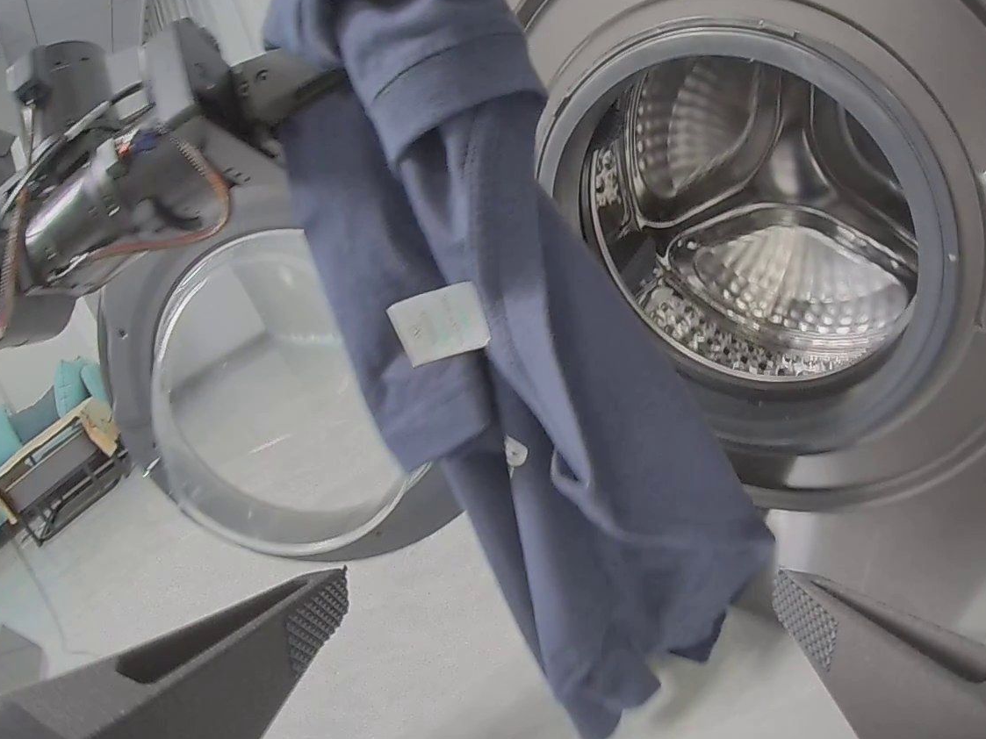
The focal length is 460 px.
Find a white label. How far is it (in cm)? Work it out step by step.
Pixel: (435, 326)
Edges: (429, 292), (448, 356)
Span in pixels = √((448 - 429)² + (356 - 292)²) = 67 px
Physical span ≈ 2.8 cm
Distance = focal length × physical span / span in pixels = 460 × 2.8 / 67 = 19.2 cm
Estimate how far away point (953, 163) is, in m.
0.181
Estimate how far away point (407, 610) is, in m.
0.693
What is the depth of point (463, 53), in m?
0.135
